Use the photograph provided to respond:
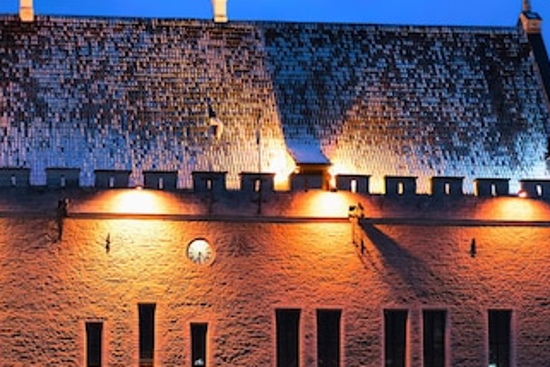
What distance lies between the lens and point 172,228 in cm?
5620

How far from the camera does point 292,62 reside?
202 feet

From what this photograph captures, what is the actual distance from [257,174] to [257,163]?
91.4 inches

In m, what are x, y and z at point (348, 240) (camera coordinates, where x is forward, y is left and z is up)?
(57.11, -2.35, -1.83)

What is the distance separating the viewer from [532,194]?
58662mm

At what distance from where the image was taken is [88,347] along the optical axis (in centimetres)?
5539

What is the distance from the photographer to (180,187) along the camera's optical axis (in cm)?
5685

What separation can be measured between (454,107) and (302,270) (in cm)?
870

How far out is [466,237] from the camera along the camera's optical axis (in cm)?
5788

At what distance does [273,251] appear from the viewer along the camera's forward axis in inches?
2231

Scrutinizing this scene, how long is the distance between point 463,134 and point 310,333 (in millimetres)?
9183

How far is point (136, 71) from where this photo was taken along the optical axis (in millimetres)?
60113

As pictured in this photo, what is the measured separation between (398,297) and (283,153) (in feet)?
20.5

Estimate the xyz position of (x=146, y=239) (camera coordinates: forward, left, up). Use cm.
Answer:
(5596, 400, -174)

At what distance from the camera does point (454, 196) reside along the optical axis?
190 ft

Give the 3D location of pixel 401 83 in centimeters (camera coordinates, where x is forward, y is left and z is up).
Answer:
(6134, -433, 343)

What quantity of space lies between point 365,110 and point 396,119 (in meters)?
1.08

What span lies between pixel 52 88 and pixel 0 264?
7.07 m
